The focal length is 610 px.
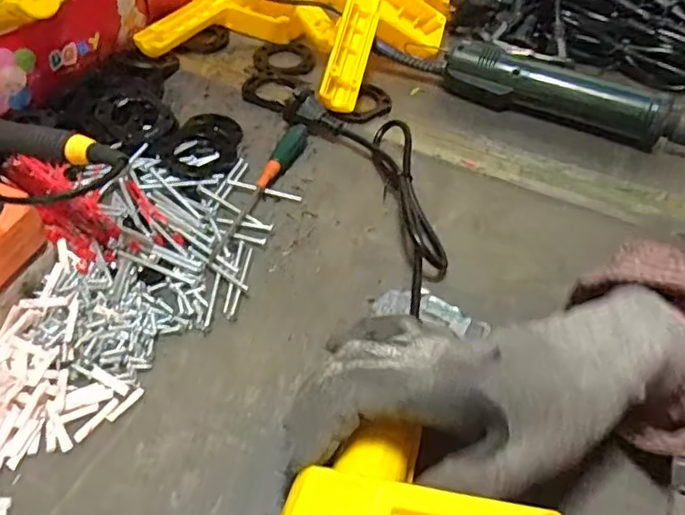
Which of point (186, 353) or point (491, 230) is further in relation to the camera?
point (491, 230)

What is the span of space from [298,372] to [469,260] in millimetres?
142

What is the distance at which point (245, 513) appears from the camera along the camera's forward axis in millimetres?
306

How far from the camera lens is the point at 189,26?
59.5 centimetres

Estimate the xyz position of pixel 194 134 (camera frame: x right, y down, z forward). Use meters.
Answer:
(-0.116, -0.096, 0.472)

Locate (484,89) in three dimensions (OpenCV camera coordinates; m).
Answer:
(0.122, -0.144, 0.521)

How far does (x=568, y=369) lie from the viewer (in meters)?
0.263

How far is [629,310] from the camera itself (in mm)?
284

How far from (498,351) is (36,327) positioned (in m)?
0.261

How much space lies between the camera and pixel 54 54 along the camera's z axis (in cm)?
48.1

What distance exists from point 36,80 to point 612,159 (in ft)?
1.512

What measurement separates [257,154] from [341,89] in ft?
0.321

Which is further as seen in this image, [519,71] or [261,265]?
[519,71]

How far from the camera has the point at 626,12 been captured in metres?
0.564

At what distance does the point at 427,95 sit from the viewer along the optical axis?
546mm

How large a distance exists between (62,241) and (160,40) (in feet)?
0.848

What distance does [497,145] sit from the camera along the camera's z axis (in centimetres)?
50.0

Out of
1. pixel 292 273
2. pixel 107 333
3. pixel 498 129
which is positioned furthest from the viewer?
pixel 498 129

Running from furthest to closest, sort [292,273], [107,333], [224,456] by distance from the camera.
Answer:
1. [292,273]
2. [107,333]
3. [224,456]

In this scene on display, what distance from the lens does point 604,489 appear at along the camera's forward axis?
31.9 centimetres

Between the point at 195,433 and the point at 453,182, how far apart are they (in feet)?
0.862

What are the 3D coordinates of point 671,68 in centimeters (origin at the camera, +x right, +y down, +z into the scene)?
(29.9, -17.2, 55.5)

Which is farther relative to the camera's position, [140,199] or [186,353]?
[140,199]
